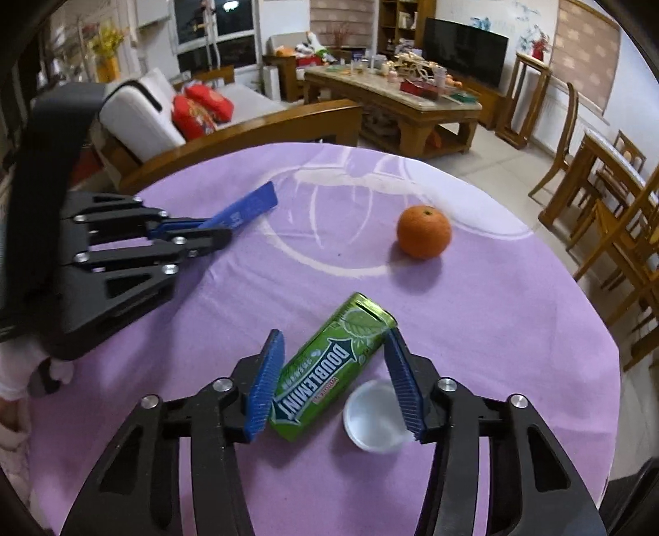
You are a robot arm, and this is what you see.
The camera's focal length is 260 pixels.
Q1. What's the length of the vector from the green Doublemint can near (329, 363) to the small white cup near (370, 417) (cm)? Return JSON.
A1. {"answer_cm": 3.3}

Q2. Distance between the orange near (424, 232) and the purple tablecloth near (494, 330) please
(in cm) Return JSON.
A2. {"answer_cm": 7.8}

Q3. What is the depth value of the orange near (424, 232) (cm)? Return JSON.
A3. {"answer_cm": 15.0}

